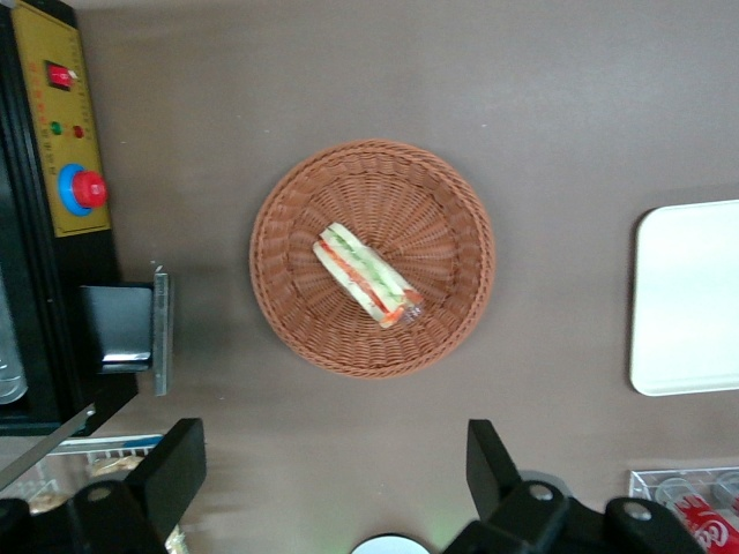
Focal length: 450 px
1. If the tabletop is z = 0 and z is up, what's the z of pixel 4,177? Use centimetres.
Its height is 15.0 centimeters.
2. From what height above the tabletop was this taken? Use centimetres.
The camera is at 57.9 centimeters.
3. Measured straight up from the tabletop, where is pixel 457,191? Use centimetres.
It's 5.5 centimeters up.
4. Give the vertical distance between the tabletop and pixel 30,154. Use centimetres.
It's 13.0 centimeters up.
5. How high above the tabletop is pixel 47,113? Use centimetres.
It's 9.6 centimeters up.
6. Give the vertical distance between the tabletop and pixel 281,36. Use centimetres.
Its height is 0.0 centimeters.
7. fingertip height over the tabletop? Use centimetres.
The tips are 43.4 centimeters up.
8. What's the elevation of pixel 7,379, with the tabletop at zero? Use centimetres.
It's 13.9 centimeters up.
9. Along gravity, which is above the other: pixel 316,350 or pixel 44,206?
Pixel 44,206 is higher.
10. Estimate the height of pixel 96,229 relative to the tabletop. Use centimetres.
Its height is 4.5 centimeters.
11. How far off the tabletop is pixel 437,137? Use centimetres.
It's 0.0 centimeters up.
